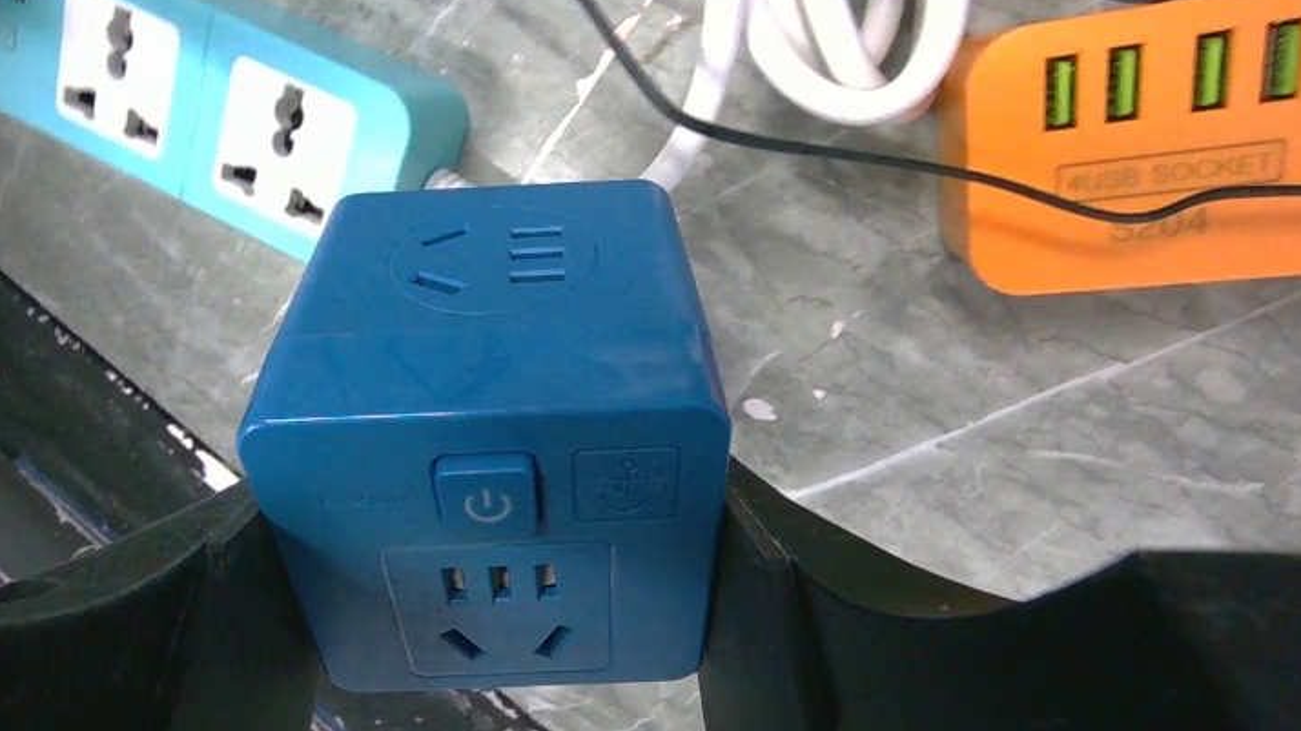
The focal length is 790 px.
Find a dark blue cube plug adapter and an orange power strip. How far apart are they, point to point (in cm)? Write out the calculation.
Dark blue cube plug adapter: pixel (485, 431), depth: about 9.4 cm
Orange power strip: pixel (1128, 108), depth: about 13.5 cm
Difference across the image: about 11.9 cm
Depth difference = 13.5 - 9.4 = 4.1 cm
Distance = sqrt(difference across the image^2 + depth difference^2) = sqrt(11.9^2 + 4.1^2) = 12.6 cm
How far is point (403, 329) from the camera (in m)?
0.11
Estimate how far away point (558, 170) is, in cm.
20.1
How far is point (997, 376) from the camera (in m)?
0.18
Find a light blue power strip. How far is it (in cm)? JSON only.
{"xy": [184, 81], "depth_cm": 19.0}
